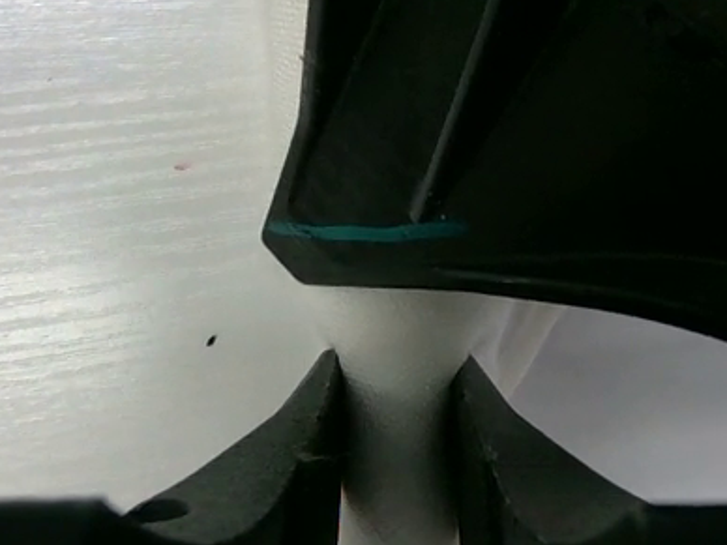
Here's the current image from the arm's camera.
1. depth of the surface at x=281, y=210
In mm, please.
Maybe 122 millimeters.
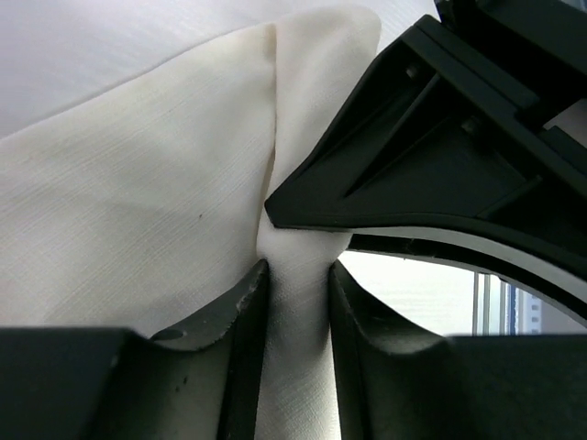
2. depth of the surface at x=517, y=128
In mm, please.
Maybe 80 millimeters.
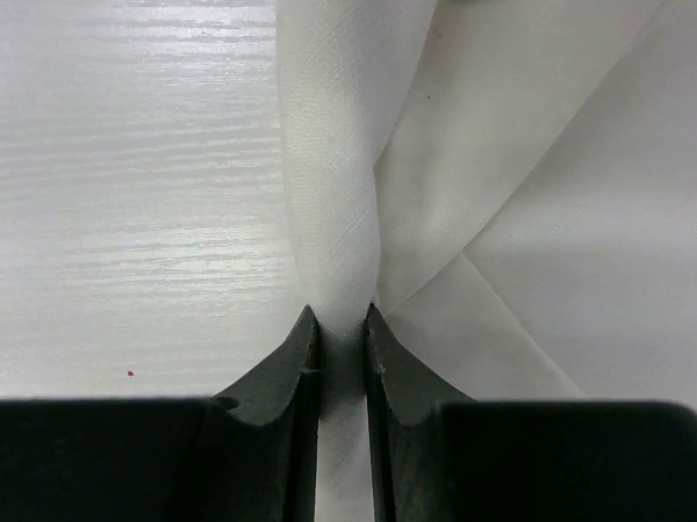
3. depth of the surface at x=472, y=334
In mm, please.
Maybe 155 millimeters.
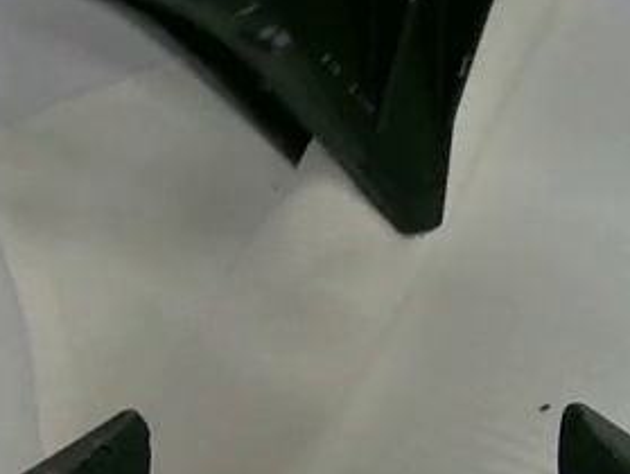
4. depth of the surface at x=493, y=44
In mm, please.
Maybe 258 millimeters.
